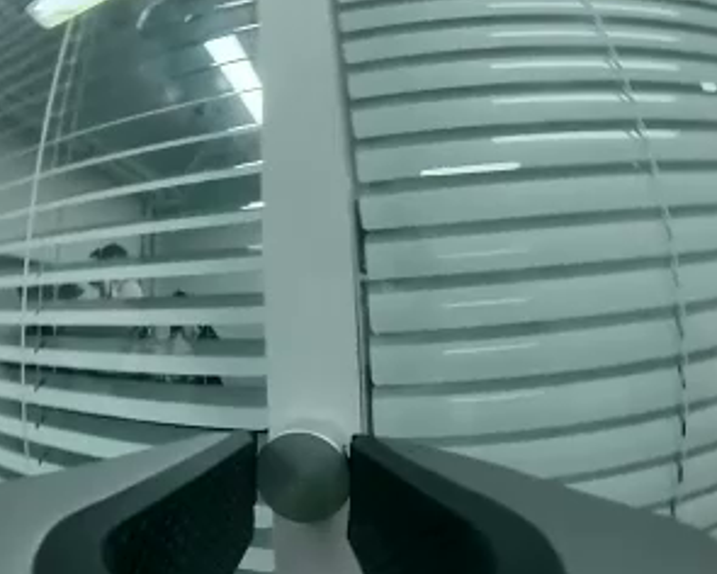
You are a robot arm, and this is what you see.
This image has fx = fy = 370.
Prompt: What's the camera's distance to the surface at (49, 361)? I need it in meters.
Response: The depth is 0.162m.

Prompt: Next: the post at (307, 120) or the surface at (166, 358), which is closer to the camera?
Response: The post at (307, 120) sits closer.

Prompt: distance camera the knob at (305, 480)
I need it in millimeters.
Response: Looks like 107mm.

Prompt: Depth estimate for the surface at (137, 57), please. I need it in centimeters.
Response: Looks like 17.7cm.

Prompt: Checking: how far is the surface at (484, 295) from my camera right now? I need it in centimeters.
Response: I'd estimate 15.0cm.

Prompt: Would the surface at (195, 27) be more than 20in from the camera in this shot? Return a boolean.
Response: False

